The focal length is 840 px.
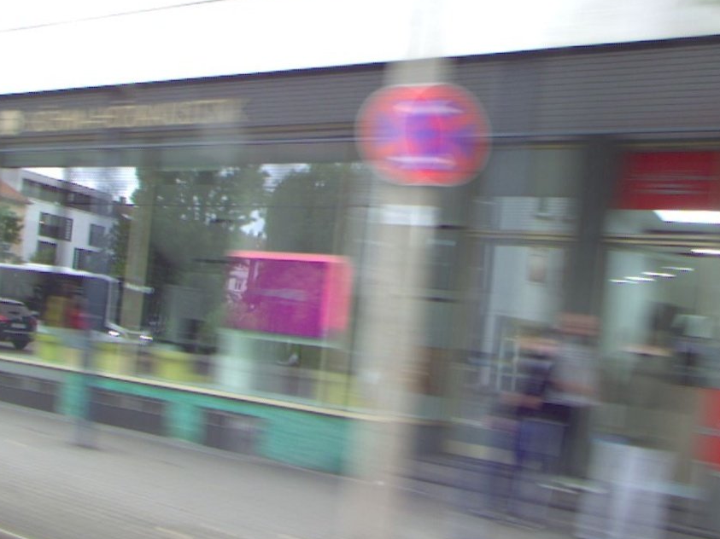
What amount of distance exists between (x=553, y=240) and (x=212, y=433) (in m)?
4.42

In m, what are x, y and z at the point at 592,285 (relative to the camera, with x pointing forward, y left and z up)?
(8.47, -2.31, -0.16)

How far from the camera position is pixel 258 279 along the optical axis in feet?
32.3

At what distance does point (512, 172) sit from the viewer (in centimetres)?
657

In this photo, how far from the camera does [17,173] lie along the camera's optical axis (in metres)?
12.4

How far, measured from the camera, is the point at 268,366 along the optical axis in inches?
438

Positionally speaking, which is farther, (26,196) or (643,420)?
(26,196)

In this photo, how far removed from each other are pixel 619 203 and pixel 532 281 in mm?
2459

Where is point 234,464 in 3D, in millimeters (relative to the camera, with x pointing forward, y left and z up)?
(8810, 1340, -1997)

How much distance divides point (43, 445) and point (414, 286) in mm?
6361

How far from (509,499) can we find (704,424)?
6.87ft

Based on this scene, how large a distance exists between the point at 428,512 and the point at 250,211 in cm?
499

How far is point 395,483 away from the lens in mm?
8471

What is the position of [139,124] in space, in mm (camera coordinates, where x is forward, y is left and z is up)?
(8655, 2225, 1396)

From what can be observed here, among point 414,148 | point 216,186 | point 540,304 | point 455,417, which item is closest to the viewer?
point 414,148

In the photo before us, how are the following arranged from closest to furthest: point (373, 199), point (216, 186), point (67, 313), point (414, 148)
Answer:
point (414, 148) < point (373, 199) < point (216, 186) < point (67, 313)

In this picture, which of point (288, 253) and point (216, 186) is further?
point (216, 186)

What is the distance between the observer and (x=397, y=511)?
736 centimetres

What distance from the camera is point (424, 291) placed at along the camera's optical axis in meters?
13.1

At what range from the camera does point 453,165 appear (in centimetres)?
521

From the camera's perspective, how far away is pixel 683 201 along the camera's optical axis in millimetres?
8442

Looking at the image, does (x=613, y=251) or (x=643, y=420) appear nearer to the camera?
(x=643, y=420)

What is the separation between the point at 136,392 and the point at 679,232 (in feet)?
22.4
